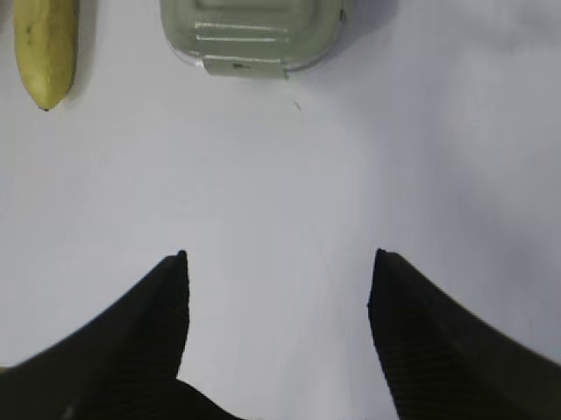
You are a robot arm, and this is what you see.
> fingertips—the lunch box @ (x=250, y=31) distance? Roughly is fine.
about 152 mm
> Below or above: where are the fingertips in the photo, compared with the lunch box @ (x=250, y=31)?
below
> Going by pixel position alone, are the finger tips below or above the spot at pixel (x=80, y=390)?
above
